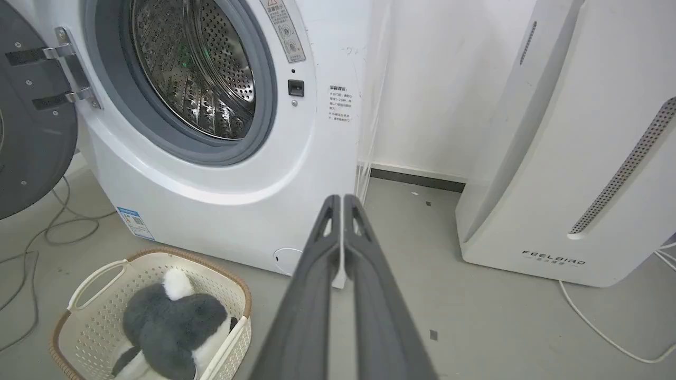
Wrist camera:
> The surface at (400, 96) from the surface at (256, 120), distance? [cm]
55.8 cm
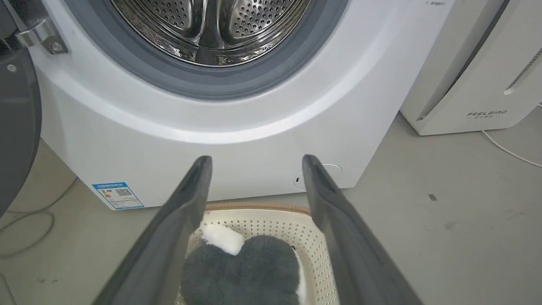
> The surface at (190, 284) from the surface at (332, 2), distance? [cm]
47.3 cm
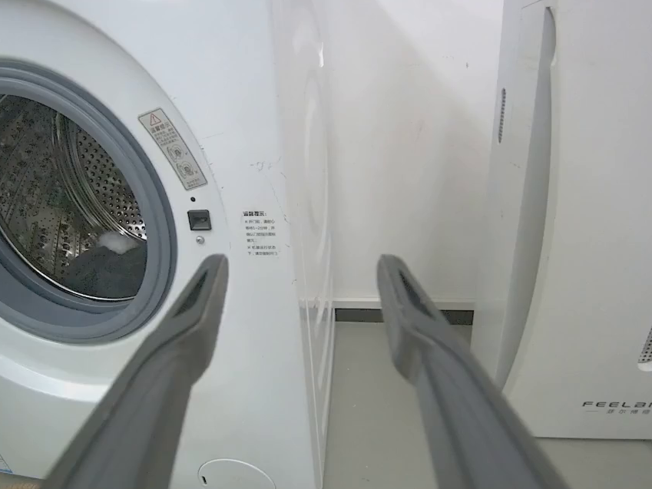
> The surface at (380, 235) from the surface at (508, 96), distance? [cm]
42.9 cm
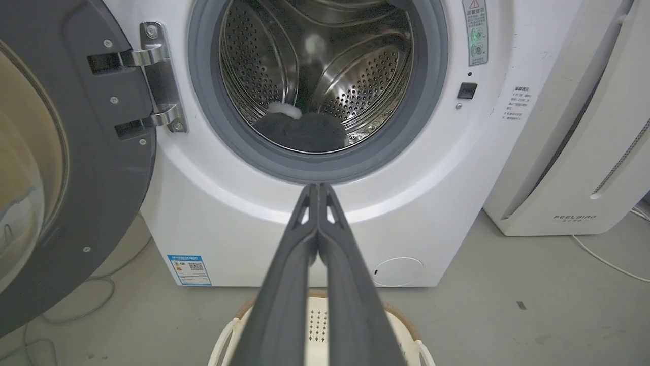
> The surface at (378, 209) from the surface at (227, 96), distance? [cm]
32.0 cm
